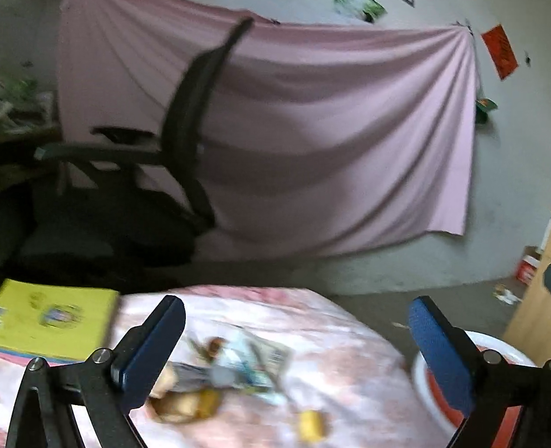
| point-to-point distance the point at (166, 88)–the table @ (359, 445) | 100.4 cm |
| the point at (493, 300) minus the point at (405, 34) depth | 44.7 cm |
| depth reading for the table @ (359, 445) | 16.6 cm |
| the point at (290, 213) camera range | 105.1 cm |
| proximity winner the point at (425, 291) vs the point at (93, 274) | the point at (93, 274) |
